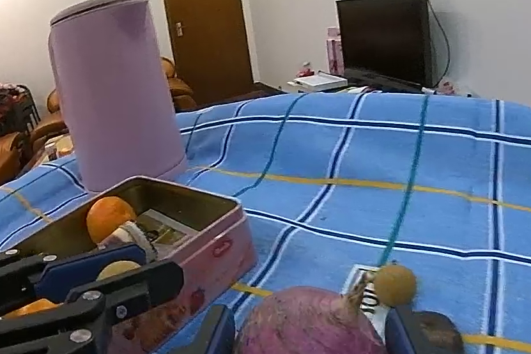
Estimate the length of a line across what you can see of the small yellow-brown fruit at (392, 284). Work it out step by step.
True size ≈ 2.6 cm
Opposite edges: (373, 288), (415, 281)
Apparent size = √((415 - 373)² + (288 - 281)²) = 43 px
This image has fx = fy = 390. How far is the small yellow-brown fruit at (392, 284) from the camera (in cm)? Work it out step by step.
Depth = focal length · true size / apparent size = 390 · 2.6 / 43 = 23.6 cm
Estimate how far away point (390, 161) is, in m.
0.38
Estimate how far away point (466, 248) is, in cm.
26.6
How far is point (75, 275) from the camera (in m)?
0.15
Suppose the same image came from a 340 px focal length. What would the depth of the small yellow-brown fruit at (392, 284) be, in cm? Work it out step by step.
Depth = focal length · true size / apparent size = 340 · 2.6 / 43 = 20.6 cm
